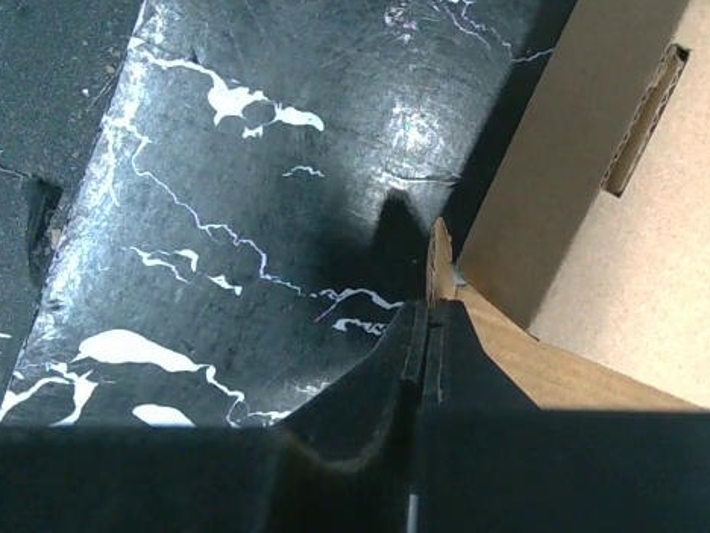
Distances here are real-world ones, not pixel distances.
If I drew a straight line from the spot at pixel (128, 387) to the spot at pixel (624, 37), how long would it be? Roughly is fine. around 14 cm
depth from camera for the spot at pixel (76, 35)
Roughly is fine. around 16 cm
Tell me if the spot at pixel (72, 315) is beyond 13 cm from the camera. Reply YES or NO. YES
